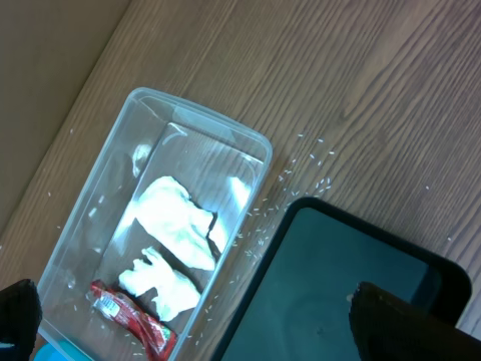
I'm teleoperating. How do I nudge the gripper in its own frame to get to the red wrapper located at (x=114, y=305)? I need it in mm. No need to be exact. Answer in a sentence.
Move 108 millimetres left, 267 millimetres down and 256 millimetres forward.
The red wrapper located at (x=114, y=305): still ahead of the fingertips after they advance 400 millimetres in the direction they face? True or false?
False
